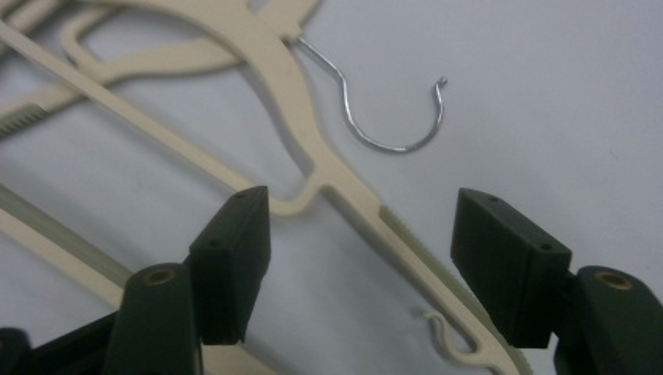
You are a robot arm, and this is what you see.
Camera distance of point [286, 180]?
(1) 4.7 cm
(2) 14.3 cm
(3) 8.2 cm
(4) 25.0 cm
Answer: (2) 14.3 cm
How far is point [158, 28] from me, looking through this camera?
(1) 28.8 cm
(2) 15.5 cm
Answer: (2) 15.5 cm
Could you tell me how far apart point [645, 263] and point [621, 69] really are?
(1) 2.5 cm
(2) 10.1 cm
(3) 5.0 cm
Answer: (2) 10.1 cm
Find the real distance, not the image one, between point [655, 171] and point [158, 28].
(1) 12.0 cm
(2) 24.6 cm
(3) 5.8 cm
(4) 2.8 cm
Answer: (2) 24.6 cm
